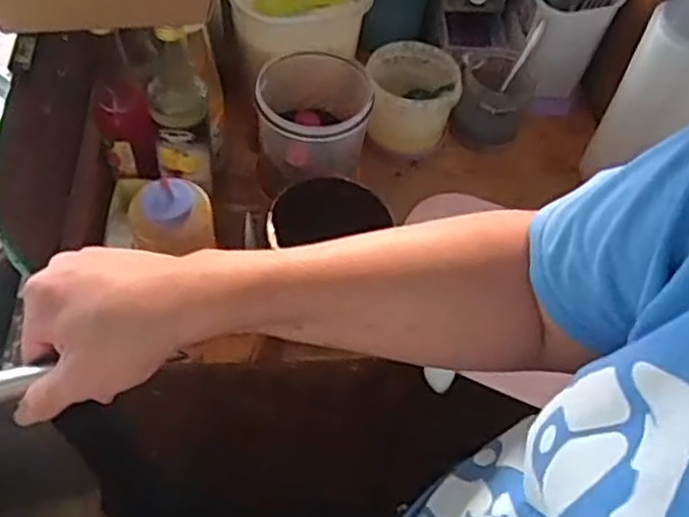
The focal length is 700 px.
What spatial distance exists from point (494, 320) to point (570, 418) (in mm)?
121

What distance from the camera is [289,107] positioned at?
0.810m

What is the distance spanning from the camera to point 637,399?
0.897ft

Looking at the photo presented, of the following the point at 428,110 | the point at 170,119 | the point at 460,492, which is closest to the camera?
the point at 460,492

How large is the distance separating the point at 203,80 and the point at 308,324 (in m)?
0.374

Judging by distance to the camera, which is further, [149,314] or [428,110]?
[428,110]

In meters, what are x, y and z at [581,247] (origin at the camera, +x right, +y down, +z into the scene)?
(0.120, -0.007, 0.366)

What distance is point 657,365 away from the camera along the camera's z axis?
27.0 cm

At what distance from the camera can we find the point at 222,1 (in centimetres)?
75.2

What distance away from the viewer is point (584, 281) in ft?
1.201

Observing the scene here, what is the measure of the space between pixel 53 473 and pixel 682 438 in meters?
0.665

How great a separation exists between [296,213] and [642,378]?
1.475 ft

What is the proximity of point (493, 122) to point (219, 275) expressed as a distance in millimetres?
597

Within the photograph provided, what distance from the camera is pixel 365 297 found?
408 millimetres

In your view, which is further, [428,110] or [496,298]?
[428,110]

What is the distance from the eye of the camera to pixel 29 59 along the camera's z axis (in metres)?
0.553

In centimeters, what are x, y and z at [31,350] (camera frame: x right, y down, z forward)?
(-18.2, 5.2, 40.4)

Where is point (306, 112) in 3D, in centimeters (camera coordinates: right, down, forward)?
(-4.6, -17.4, 81.4)

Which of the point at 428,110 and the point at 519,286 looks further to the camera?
the point at 428,110

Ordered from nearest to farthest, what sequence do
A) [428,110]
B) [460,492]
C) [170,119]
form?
[460,492], [170,119], [428,110]

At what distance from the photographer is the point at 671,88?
0.753 m

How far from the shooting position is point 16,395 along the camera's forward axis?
1.327ft

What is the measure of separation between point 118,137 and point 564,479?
54.5 centimetres
